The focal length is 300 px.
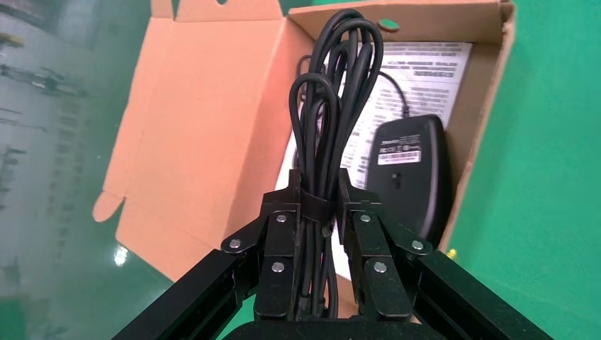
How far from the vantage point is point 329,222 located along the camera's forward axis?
14.9 centimetres

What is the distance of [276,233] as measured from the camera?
0.107m

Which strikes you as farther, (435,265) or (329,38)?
(329,38)

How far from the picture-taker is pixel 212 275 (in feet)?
0.297

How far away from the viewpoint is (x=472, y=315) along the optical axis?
0.081m

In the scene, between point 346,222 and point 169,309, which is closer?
point 169,309

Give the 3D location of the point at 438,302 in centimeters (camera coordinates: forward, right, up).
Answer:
(9.3, 4.3, -4.0)

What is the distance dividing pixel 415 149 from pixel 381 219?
4.93 inches

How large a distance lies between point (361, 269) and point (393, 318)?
0.020 meters

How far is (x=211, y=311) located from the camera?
0.295ft

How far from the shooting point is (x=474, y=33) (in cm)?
22.3

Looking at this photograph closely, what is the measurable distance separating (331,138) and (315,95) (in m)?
0.021

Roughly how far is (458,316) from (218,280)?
69 millimetres

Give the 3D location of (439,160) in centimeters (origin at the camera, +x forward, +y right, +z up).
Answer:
(21.4, 10.1, 0.7)

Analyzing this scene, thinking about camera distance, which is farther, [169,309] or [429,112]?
[429,112]

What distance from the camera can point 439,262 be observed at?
97 millimetres

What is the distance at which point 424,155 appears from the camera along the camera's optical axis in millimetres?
220

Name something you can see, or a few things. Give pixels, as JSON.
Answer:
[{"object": "data cable", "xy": [332, 93]}, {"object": "box", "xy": [213, 134]}]
